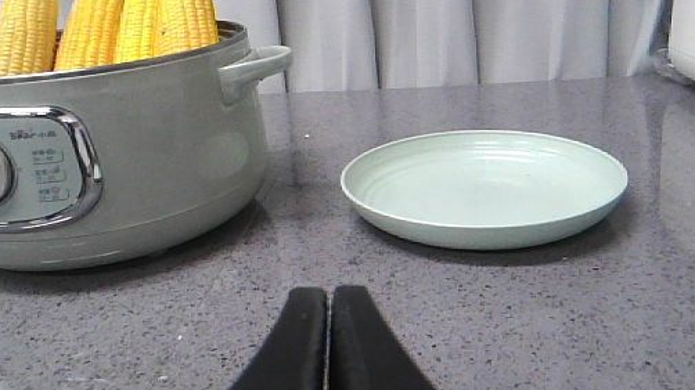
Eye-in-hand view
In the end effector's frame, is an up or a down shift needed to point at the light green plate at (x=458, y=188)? Down
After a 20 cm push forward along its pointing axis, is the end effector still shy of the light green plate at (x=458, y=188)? Yes
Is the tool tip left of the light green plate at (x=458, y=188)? Yes
